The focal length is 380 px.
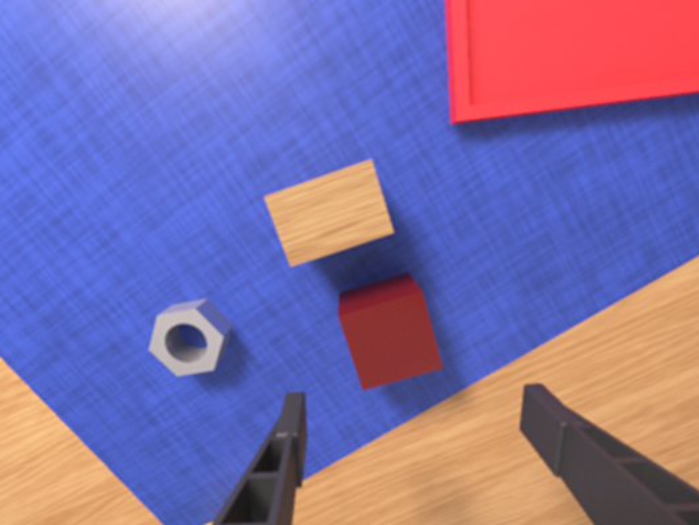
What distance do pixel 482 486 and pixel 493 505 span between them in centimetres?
1.9

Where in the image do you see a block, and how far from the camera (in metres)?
(330, 213), 0.174 metres

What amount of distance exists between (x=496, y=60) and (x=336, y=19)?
85 mm

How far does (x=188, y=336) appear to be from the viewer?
238mm

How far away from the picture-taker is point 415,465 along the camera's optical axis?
25.9 cm

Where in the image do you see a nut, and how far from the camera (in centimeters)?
[178,348], 22.9 centimeters

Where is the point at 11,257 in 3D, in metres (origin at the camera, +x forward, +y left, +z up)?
(0.228, 0.201, 0.001)

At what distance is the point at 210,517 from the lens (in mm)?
265

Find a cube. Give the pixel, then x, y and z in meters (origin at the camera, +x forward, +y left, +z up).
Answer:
(389, 331), at (0.193, -0.020, -0.036)

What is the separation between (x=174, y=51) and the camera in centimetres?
20.8

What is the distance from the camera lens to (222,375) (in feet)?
0.80

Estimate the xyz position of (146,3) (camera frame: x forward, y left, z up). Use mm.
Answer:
(204, 103, 130)

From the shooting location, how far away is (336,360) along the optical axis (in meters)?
0.24

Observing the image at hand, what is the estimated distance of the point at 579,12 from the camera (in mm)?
204

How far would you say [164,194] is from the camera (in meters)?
0.22
